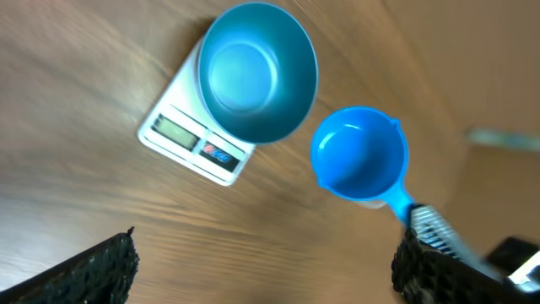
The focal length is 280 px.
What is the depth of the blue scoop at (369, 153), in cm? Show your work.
Physical span ≈ 8.6 cm
Endpoints: (351, 199), (385, 114)
Apparent span = sqrt((385 - 351)^2 + (199 - 114)^2) = 92 px
Depth = focal length * physical span / apparent span = 280 * 8.6 / 92 = 26.2 cm
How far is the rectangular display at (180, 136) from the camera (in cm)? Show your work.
Physical span ≈ 6.0 cm
Endpoints: (156, 121), (195, 145)
Apparent span = sqrt((195 - 156)^2 + (145 - 121)^2) = 46 px
Depth = focal length * physical span / apparent span = 280 * 6.0 / 46 = 36.5 cm
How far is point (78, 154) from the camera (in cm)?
32.9
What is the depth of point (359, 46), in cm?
55.5
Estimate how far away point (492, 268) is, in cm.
25.6
